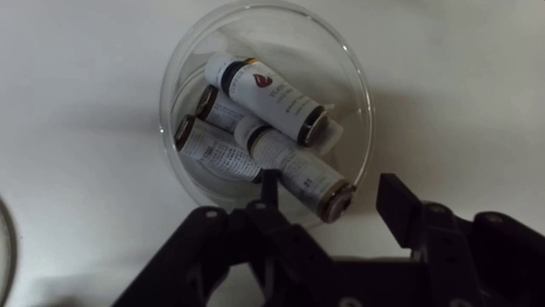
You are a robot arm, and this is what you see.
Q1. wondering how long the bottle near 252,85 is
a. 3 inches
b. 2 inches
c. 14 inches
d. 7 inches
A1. a

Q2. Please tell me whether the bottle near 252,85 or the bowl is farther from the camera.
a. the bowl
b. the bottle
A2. a

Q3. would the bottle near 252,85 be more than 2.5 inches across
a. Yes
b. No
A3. b

